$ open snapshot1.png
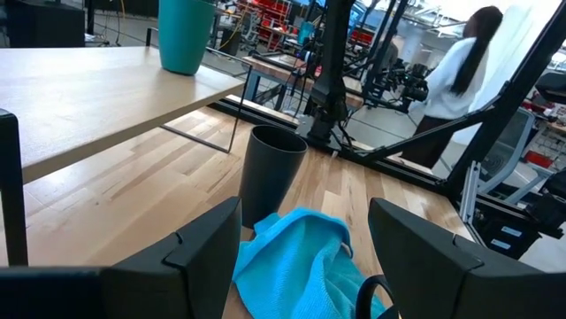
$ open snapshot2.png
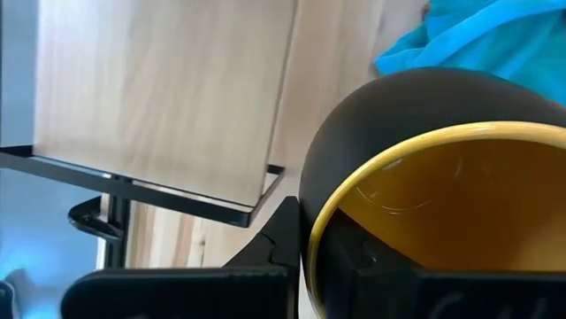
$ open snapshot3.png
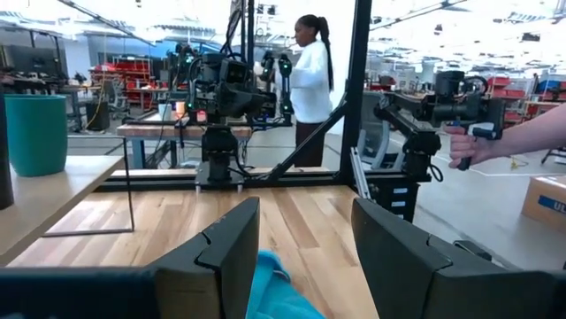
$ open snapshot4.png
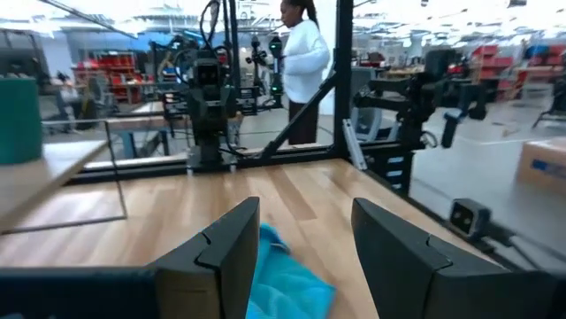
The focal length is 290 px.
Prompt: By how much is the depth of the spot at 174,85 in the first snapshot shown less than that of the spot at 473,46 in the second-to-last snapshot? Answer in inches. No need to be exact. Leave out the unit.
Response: 160

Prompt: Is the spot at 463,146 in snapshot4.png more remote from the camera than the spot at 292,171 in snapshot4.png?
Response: yes

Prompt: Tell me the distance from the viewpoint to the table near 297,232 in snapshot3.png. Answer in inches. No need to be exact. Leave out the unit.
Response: 23

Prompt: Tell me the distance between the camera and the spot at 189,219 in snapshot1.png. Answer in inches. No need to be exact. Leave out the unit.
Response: 15

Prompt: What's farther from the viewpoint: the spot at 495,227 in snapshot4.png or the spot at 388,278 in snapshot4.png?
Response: spot at 495,227 in snapshot4.png

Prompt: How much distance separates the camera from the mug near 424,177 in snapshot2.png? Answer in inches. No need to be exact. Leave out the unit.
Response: 6

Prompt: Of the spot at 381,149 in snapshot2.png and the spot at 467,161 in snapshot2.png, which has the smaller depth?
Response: spot at 381,149 in snapshot2.png

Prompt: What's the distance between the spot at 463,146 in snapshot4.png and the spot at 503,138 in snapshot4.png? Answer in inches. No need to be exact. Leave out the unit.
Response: 20

